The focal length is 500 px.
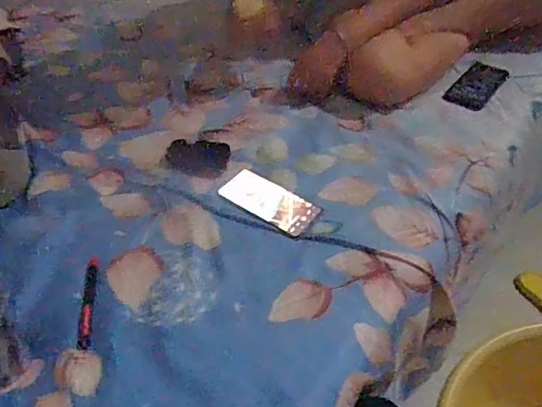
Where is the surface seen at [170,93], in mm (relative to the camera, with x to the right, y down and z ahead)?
(-209, -228, 1047)

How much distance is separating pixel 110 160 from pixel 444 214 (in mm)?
579

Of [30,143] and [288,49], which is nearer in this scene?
[30,143]

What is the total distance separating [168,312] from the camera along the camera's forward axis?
655mm

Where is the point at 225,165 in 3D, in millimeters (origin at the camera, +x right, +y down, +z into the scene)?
(-78, -65, 868)

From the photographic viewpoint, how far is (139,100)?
1.032 meters

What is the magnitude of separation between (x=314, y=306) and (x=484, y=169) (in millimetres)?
419

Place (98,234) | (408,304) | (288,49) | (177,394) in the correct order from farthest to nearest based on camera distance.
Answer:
(288,49) > (98,234) > (408,304) > (177,394)

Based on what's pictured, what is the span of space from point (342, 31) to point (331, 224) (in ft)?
1.455

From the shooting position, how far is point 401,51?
1.001 metres

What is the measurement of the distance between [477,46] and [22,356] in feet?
3.465

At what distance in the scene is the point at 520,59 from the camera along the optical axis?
3.586ft

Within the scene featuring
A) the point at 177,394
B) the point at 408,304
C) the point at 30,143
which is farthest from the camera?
the point at 30,143

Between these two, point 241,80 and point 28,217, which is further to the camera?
point 241,80

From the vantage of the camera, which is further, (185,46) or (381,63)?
(185,46)

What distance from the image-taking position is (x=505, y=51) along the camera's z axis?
110.1 cm

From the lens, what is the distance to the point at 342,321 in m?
0.657

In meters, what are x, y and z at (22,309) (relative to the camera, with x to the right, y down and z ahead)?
(-0.315, 0.134, 0.639)

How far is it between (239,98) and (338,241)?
41.7 cm

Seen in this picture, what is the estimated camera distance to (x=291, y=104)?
1.014 m

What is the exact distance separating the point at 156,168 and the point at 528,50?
83.6 centimetres

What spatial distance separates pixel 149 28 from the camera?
1.185 m

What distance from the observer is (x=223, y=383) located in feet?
1.968
